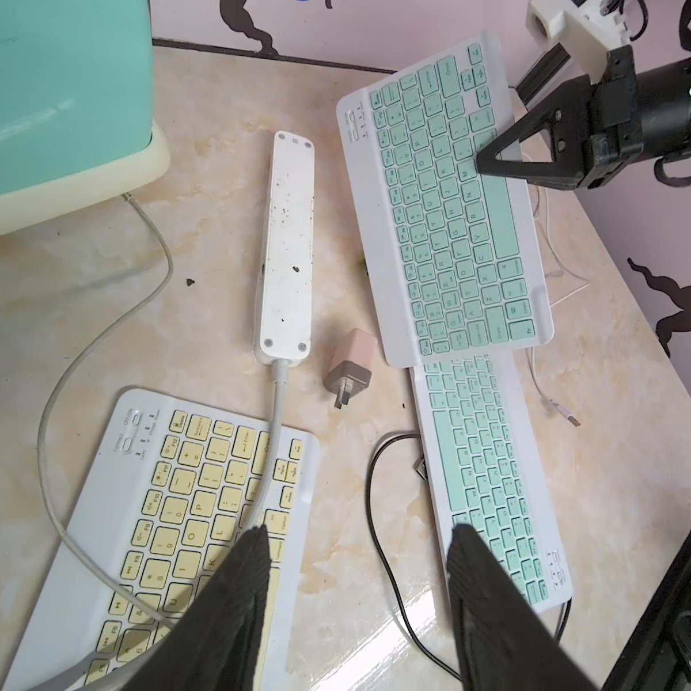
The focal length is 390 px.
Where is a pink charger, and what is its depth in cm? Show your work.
Location: (349, 365)
Endpoints: (336, 408), (365, 331)
Apparent span = sqrt((365 - 336)^2 + (408 - 331)^2) = 82 px
True span: about 6.5 cm
Distance = focal length * true span / apparent span = 390 * 6.5 / 82 = 30.9 cm
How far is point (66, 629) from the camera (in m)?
0.213
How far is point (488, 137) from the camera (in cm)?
32.1
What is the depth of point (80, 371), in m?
0.262
